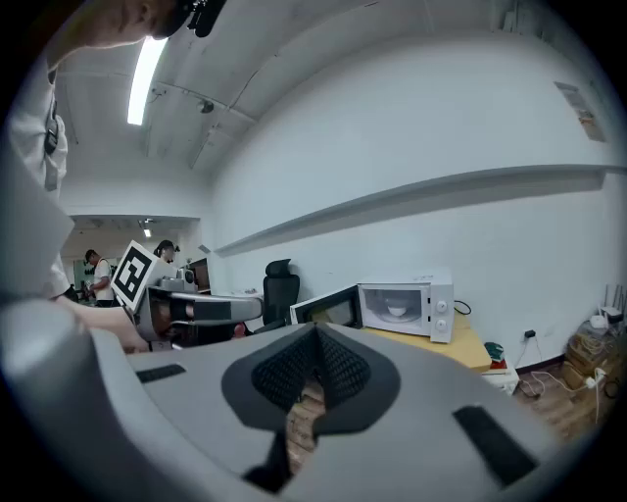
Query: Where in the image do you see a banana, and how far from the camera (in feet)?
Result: There isn't a banana in this view.
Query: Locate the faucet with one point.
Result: I can't find the faucet in this picture.
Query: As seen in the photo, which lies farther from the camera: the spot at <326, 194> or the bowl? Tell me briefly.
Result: I think the spot at <326, 194>.
